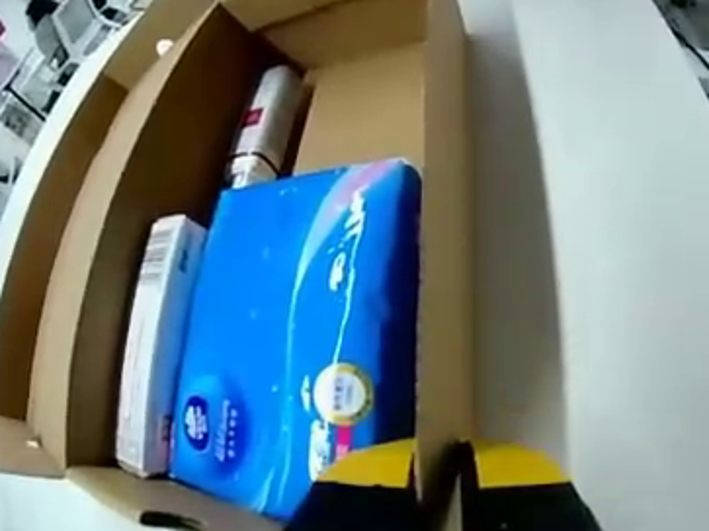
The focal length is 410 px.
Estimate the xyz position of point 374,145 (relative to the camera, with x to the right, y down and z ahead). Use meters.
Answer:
(0.010, -0.070, 0.235)

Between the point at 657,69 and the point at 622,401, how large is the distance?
205mm

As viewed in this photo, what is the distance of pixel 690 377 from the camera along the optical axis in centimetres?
12.8

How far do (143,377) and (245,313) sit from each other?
60mm

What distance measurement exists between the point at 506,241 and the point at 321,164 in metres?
0.121

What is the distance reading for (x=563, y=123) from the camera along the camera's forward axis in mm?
199

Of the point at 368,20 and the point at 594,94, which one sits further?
the point at 368,20

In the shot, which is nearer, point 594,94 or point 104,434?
point 104,434

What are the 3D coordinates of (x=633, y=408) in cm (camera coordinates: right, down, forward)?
(11.4, 6.2, 13.6)

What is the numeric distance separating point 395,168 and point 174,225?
0.108 meters

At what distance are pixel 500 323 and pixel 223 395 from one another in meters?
0.123

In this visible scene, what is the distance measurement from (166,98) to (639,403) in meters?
0.283

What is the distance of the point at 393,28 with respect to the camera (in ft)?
0.820

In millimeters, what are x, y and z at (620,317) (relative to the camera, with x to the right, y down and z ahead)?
(115, 23, 153)

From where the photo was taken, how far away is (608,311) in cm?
15.6

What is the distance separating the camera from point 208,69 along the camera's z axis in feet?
0.758

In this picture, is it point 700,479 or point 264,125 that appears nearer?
point 700,479

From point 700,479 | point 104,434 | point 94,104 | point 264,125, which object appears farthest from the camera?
point 94,104

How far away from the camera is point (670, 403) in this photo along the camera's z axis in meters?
0.129

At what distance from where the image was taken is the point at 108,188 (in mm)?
190

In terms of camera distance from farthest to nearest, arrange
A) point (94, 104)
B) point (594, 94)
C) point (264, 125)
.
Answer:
point (94, 104)
point (264, 125)
point (594, 94)

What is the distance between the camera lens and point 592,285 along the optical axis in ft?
0.536

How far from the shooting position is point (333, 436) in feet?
0.401
